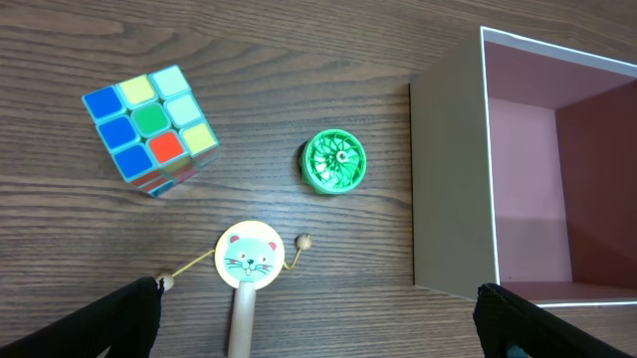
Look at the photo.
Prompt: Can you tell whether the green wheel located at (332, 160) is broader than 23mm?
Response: Yes

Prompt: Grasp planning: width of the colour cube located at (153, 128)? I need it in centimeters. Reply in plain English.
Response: The real-world width of the colour cube located at (153, 128) is close to 5.5cm.

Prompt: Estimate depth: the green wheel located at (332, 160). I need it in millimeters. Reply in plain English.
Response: The green wheel located at (332, 160) lies at roughly 253mm from the camera.

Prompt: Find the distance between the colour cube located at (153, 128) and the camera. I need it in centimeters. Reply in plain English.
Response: The distance from the camera to the colour cube located at (153, 128) is 18.7cm.

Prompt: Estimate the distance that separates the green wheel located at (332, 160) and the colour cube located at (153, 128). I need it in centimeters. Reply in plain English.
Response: In the real scene, the green wheel located at (332, 160) and the colour cube located at (153, 128) are separated by 12.6cm, point to point.

